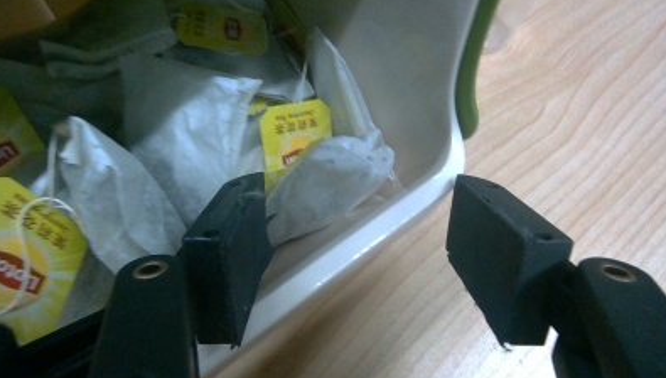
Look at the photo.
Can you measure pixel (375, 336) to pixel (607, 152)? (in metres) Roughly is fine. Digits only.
0.15
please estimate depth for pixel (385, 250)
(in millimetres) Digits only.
160
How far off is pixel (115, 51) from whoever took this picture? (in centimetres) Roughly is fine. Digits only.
11
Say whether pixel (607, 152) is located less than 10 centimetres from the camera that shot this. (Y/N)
N
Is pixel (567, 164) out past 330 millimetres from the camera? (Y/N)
N
